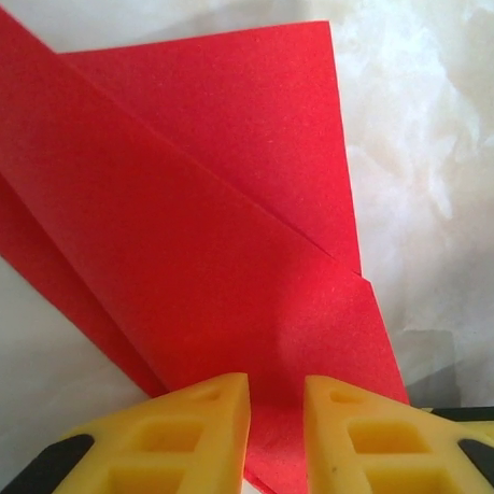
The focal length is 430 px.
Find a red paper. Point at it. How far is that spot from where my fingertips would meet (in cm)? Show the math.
Where the fingertips would meet: pixel (276, 393), depth: about 9.4 cm
Red paper: pixel (216, 272), depth: about 7.9 cm
Forward = object depth - fingertip depth = 7.9 - 9.4 = -1.5 cm
Right of the fingertips: about -1.1 cm
Down from the fingertips: about -2.8 cm
Total distance = sqrt(forward^2 + right^2 + down^2) = sqrt((-1.5)^2 + (-1.1)^2 + (-2.8)^2) = 3.4 cm
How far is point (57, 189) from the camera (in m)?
0.063
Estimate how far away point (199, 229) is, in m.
0.076
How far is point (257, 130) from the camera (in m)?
0.080
